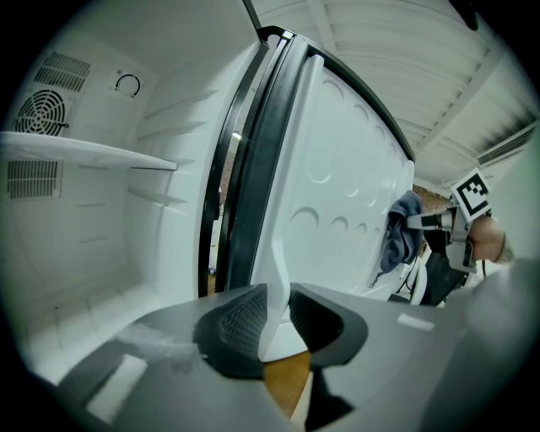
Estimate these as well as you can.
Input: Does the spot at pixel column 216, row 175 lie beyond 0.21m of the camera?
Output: no
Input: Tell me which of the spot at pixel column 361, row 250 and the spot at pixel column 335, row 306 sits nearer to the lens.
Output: the spot at pixel column 335, row 306
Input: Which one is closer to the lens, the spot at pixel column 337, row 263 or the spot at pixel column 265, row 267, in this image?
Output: the spot at pixel column 265, row 267
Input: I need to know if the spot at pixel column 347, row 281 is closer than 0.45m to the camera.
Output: yes
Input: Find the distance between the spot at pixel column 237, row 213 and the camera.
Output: about 0.103m
